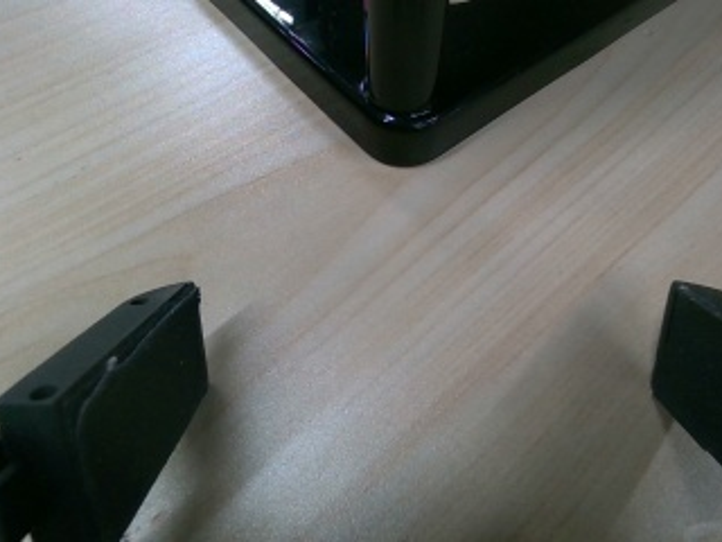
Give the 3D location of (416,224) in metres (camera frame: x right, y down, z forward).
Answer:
(0.013, -0.011, 0.116)

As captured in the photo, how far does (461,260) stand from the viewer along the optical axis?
111 millimetres

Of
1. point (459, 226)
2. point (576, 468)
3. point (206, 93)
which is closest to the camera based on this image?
point (576, 468)

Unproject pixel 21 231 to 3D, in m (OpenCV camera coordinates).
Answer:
(-0.080, -0.009, 0.118)

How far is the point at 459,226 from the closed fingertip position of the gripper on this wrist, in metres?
0.02

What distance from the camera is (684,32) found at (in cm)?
14.4

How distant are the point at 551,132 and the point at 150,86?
0.11 metres

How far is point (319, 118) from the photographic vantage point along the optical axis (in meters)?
0.13

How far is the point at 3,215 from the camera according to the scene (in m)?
0.12

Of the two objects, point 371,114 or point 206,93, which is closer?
point 371,114

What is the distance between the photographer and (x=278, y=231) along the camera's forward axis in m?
0.12

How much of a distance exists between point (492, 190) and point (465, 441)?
6.0 cm

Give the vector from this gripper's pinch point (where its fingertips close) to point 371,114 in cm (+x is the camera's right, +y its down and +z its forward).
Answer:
(-1.2, -4.4, 0.2)

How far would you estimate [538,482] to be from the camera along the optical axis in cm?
9.0

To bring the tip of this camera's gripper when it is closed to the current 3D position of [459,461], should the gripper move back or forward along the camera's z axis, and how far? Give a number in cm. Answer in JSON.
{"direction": "back", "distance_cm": 2.1}

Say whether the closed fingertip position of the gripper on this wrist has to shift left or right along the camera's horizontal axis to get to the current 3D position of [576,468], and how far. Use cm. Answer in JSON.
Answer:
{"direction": "right", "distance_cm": 2.6}

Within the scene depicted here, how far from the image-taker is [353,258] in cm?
11.2

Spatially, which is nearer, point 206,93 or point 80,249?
point 80,249

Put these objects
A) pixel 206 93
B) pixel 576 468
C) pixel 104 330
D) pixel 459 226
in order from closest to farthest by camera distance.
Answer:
pixel 104 330
pixel 576 468
pixel 459 226
pixel 206 93

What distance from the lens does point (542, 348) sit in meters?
0.10

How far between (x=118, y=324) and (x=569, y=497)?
82mm

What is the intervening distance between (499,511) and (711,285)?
0.229 ft

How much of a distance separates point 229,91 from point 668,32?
0.435ft

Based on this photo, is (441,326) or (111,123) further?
(111,123)

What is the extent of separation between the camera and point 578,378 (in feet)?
0.32

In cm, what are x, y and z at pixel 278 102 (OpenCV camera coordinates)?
(-2.2, -4.6, 13.4)
